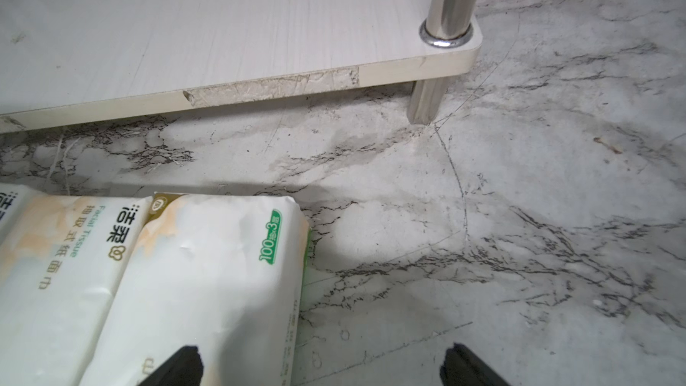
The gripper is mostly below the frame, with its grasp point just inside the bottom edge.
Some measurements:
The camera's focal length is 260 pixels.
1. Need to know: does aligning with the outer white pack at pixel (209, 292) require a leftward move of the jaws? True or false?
true
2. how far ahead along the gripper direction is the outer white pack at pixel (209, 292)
3.1 cm
